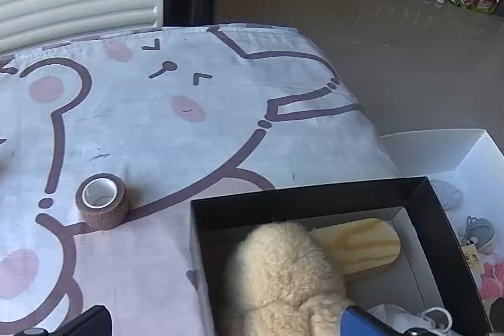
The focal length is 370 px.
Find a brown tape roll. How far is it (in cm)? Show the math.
Location: (102, 202)
Edge pixels: (95, 174), (109, 229)
Size in the image = √((109 − 95)² + (229 − 174)²) = 57 px
Actual size ≈ 4.8 cm
Distance = focal length × actual size / size in the image = 370 × 4.8 / 57 = 31.2 cm
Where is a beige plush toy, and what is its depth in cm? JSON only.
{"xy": [287, 289], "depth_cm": 21.6}
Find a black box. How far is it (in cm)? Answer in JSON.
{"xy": [307, 193], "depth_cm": 26.5}
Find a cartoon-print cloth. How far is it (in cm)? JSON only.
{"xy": [177, 94], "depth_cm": 39.4}
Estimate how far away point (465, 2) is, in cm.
108.9
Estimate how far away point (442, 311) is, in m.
0.244
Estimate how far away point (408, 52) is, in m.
0.827
